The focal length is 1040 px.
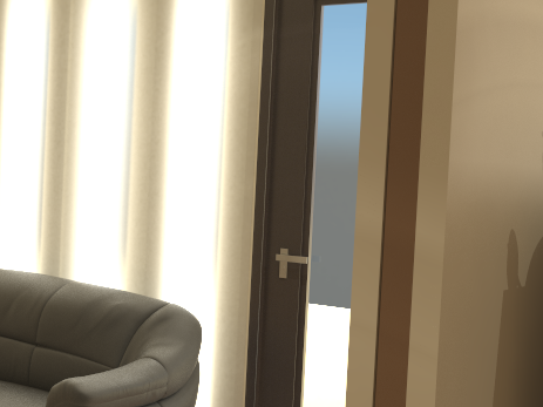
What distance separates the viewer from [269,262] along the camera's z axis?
467cm

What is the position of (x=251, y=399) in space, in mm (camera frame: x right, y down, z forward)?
(-91, 880, 4690)

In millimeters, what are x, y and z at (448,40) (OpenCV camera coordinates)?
(196, -182, 1197)

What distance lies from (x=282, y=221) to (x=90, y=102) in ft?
4.00

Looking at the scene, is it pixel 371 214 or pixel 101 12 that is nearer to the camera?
pixel 371 214

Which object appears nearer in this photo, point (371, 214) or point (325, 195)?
point (371, 214)

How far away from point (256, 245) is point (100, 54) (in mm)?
1289

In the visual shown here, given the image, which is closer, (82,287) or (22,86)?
(82,287)

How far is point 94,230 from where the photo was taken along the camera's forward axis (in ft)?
16.8

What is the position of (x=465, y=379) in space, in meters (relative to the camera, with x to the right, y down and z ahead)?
(0.23, 0.21, 1.28)

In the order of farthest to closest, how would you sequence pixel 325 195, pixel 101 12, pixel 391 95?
pixel 101 12 → pixel 325 195 → pixel 391 95

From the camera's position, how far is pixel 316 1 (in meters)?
4.57

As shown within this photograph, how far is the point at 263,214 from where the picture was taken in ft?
15.3

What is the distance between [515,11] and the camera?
4.45ft

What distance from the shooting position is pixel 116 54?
506cm

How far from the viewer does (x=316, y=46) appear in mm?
4571

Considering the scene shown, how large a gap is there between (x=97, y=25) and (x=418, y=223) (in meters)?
4.14

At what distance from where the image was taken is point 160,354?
437 centimetres

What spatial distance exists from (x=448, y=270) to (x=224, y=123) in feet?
11.7

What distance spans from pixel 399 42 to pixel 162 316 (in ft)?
11.4

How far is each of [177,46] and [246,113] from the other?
0.50 metres

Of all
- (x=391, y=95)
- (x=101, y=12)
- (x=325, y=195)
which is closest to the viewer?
(x=391, y=95)

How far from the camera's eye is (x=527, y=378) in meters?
1.49
